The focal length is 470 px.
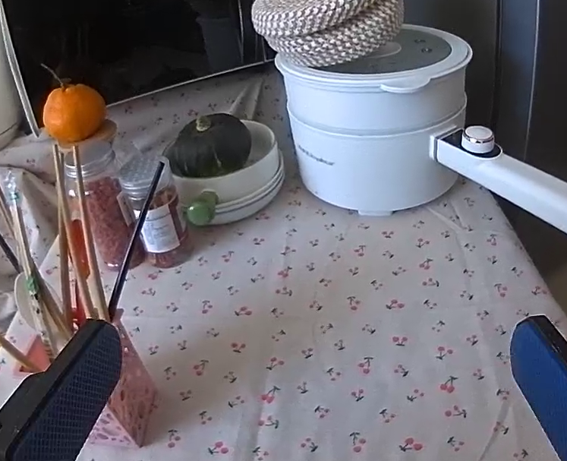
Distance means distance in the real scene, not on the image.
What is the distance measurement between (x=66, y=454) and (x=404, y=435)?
307 millimetres

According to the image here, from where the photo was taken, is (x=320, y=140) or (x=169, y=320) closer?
(x=169, y=320)

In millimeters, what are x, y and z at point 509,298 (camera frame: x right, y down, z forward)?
(222, 71, 423)

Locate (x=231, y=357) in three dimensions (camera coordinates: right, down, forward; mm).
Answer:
(-49, 118, 425)

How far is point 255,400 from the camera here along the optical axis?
383 mm

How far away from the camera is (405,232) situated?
52.7cm

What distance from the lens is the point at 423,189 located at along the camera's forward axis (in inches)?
20.85

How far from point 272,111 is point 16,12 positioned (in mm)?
459

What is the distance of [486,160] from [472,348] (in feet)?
0.610

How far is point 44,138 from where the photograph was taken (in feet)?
2.232

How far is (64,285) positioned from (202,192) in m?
0.222

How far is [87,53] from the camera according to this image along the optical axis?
593 millimetres

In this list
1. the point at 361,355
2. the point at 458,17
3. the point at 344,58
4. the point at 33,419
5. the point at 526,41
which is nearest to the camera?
the point at 33,419

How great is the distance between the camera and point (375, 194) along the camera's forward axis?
53.3 cm

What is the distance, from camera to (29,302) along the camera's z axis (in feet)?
1.071

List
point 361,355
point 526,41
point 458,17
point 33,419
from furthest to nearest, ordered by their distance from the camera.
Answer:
point 458,17, point 526,41, point 361,355, point 33,419

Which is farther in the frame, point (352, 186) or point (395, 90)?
point (352, 186)

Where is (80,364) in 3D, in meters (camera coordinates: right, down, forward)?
(-0.045, 0.030, 0.094)

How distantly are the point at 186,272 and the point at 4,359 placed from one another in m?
0.237

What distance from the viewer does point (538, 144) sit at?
586 mm

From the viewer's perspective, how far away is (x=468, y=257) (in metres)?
0.480

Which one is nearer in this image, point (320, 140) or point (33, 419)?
point (33, 419)

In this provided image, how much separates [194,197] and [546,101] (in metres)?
0.481
